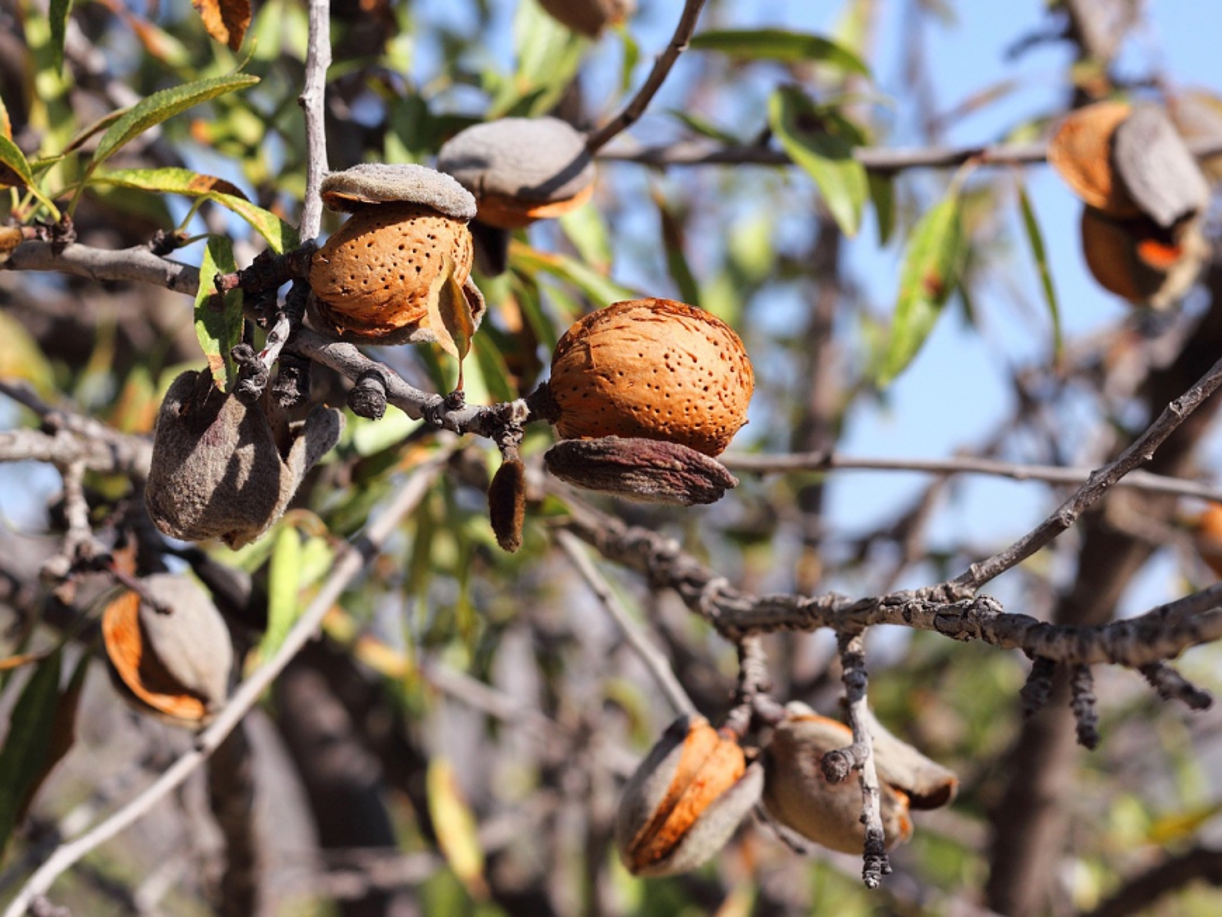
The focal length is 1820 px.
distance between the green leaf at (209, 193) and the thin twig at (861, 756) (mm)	125
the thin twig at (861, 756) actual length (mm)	35
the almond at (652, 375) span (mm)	28
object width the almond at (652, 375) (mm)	19
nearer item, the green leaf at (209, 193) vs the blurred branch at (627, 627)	green leaf
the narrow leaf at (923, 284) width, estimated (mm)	12
